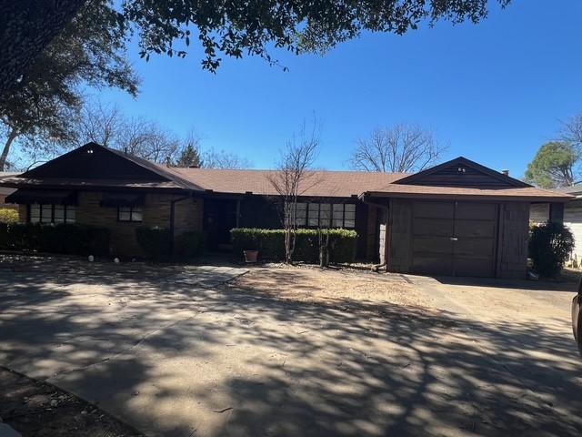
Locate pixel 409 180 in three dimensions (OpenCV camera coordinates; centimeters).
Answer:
(397, -126, 1308)

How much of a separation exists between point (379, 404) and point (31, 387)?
125 inches

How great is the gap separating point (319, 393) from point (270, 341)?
155 cm

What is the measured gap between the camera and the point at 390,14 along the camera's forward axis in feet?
21.2

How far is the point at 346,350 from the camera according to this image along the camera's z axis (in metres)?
4.89

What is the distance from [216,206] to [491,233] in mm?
10867

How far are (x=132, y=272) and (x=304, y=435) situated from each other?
29.0 feet

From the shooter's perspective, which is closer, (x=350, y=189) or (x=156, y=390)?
(x=156, y=390)

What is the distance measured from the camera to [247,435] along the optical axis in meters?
2.92

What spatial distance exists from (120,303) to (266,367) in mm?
3870

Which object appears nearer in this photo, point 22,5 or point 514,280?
point 22,5

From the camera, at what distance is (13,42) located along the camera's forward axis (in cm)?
294

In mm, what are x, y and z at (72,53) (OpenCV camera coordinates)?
(-7169, -5410, 12828)

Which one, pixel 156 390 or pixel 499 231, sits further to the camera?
pixel 499 231

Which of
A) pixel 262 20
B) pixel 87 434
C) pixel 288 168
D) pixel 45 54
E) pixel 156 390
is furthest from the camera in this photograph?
pixel 288 168

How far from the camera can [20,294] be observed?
24.1ft

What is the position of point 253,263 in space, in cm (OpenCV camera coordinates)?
(-129, 154, 1341)

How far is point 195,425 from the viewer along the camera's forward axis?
301 cm

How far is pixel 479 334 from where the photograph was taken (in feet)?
19.6

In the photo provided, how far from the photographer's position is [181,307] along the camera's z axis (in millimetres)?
6824

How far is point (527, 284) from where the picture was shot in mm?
11094

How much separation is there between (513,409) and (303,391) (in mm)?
1906

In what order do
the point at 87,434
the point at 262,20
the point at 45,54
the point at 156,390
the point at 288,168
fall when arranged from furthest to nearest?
the point at 288,168 → the point at 45,54 → the point at 262,20 → the point at 156,390 → the point at 87,434
